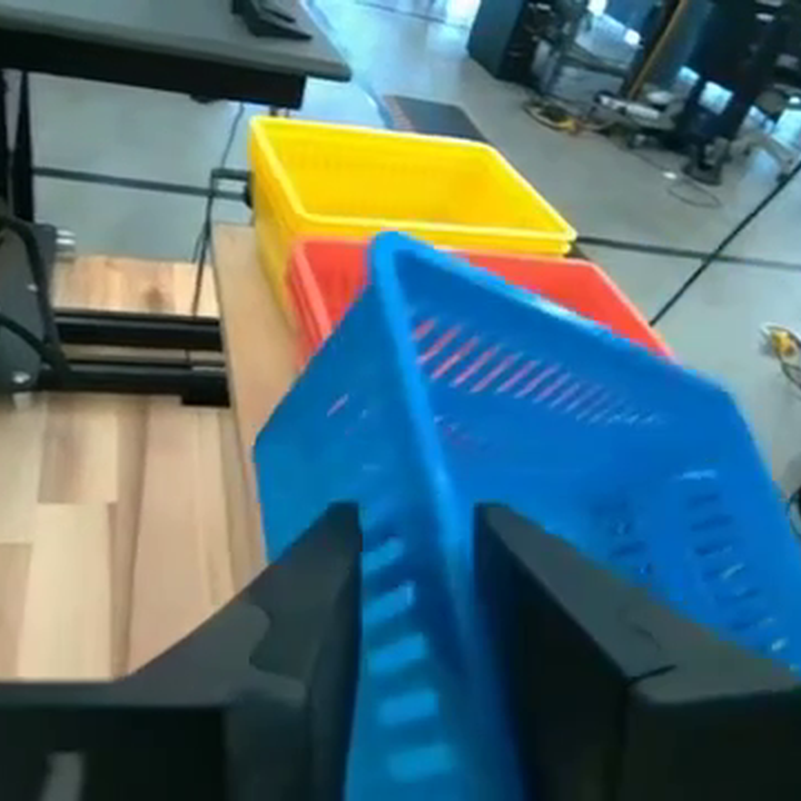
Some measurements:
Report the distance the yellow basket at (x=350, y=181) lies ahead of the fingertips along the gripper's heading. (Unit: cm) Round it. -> 35 cm
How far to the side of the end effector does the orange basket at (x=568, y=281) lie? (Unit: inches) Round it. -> right 4 in
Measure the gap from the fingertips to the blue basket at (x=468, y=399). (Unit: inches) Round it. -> 3 in
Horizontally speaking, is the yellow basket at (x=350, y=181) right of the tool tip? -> no
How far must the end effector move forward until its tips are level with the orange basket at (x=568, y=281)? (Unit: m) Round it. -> 0.25 m
